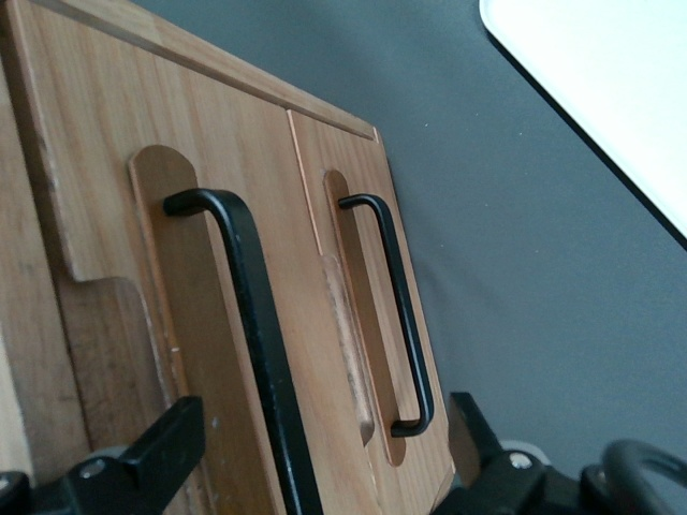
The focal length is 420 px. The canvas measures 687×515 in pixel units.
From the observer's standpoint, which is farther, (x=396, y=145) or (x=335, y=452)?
(x=396, y=145)

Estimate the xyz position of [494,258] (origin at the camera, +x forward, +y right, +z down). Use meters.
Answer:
(0.368, 0.130, 0.000)

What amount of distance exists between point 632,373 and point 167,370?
35.1 centimetres

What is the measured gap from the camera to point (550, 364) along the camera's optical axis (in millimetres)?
357

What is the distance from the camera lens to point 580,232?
33.7 centimetres

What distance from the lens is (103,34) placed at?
5.78 inches

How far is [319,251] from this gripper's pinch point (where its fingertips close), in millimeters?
111

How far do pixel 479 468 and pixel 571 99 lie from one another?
32.3 centimetres

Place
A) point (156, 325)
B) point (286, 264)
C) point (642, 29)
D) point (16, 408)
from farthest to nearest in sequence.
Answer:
point (642, 29) > point (286, 264) > point (156, 325) > point (16, 408)

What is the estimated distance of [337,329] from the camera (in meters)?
0.25

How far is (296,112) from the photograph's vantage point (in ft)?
0.85

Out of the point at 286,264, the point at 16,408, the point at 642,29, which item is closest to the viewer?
the point at 16,408

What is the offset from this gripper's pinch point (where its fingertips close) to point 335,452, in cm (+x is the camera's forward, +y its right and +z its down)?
(6.6, 0.3, 5.1)

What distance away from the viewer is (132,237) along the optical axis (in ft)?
0.46

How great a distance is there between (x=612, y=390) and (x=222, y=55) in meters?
0.38

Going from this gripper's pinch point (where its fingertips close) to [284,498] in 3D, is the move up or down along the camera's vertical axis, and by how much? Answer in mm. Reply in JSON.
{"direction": "down", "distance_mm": 27}

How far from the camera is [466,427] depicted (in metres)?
0.12

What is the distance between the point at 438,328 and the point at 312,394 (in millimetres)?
210

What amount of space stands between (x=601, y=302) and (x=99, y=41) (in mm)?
369

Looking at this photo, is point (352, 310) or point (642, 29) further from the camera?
point (642, 29)

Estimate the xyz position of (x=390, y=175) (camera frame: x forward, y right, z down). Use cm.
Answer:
(39.8, 4.0, -8.0)

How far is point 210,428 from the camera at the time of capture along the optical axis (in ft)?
0.49

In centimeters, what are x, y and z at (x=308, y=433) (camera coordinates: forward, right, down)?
(20.3, -2.0, 8.7)

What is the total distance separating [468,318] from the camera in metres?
0.38

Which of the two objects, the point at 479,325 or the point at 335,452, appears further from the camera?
the point at 479,325

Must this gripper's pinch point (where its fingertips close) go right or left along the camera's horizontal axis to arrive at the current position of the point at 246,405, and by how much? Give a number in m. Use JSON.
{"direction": "left", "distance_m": 0.031}
